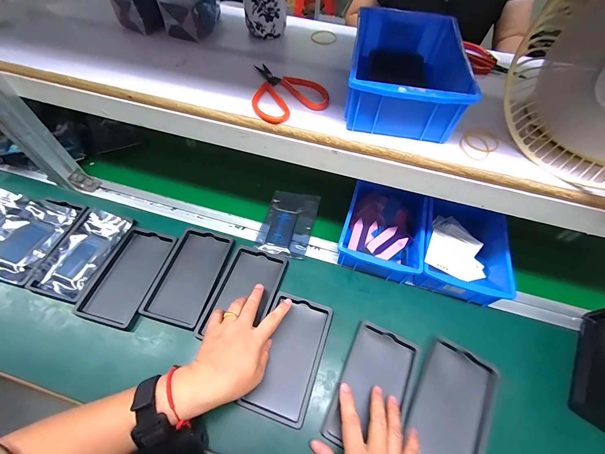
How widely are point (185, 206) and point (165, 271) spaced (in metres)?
0.145

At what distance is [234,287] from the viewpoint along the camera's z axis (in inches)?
17.64

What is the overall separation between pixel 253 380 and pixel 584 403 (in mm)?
447

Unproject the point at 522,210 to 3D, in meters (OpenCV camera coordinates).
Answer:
(0.264, -0.020, 0.334)

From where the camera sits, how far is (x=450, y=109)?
0.956ft

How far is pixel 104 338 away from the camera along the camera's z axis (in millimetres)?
406

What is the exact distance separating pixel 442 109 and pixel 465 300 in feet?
1.043

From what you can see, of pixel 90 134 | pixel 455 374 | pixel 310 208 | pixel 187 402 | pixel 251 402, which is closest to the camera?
pixel 187 402

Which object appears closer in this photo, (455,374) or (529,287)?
(455,374)

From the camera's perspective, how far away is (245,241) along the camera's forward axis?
48.9 cm

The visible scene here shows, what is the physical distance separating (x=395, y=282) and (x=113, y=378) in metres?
0.440

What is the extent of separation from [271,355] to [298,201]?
284 mm

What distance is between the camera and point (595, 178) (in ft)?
0.967

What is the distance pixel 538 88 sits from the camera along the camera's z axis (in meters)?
0.309

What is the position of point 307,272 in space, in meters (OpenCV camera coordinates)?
(0.009, 0.076, 0.471)

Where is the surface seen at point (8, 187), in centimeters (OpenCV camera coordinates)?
(-57.6, -7.7, 54.4)

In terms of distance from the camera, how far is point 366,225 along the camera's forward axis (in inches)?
19.50

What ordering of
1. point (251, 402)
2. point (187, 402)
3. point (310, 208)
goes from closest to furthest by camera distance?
point (187, 402) → point (251, 402) → point (310, 208)

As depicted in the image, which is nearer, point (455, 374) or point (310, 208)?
point (455, 374)

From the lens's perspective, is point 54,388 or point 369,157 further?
point 54,388

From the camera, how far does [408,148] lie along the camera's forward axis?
33.9 centimetres

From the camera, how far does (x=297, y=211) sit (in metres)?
0.543

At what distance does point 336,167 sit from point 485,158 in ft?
0.559
